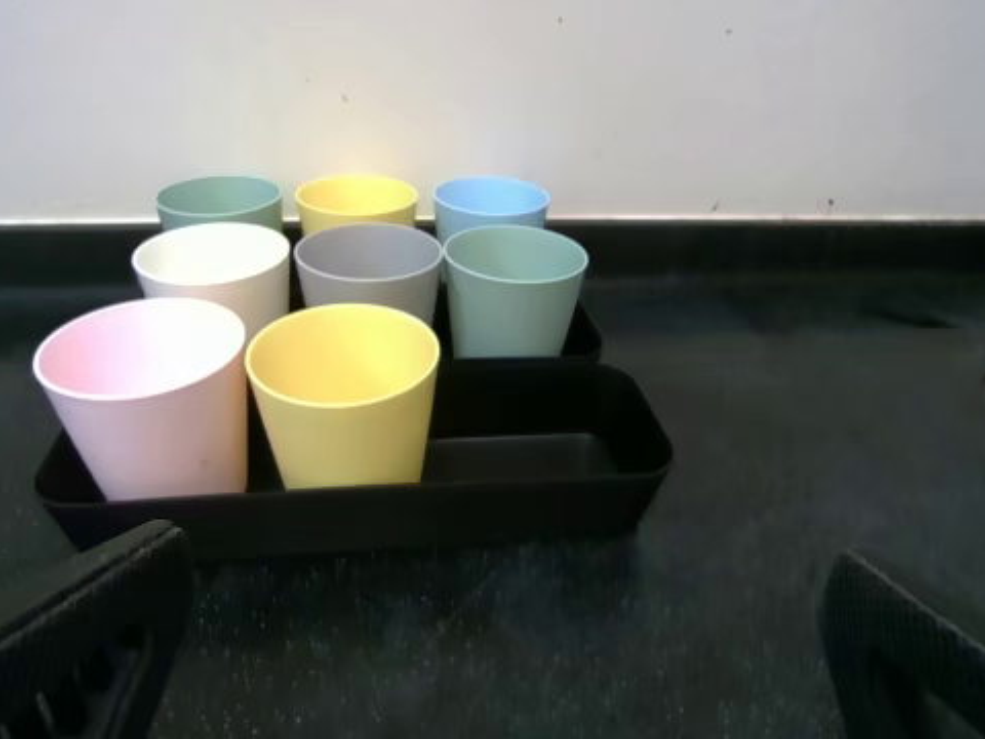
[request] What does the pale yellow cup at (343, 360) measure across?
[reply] 0.063 m
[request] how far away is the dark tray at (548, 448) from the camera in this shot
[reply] 0.346 m
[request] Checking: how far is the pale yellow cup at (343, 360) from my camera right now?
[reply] 0.294 m
